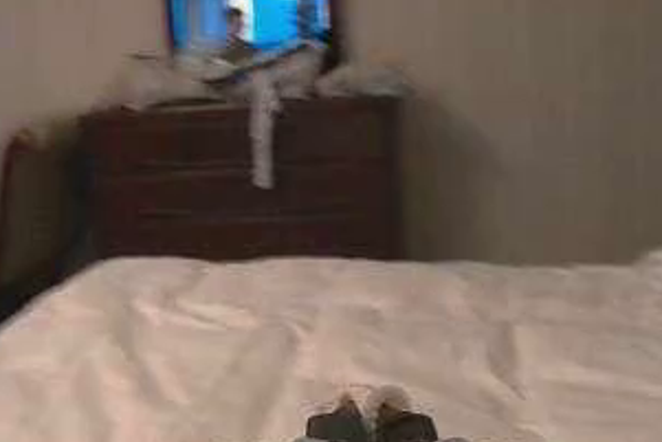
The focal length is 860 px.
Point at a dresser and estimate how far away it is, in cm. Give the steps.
Pixel: (172, 190)
Edges: (86, 178), (396, 178)
Apparent span = 396 − 86 = 310 px
Actual span ≈ 115.5 cm
Depth = focal length × actual span ÷ apparent span = 860 × 115.5 ÷ 310 = 320.4 cm
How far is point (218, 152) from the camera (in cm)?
314.5
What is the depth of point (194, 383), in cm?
105.5
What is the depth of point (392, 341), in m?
1.175
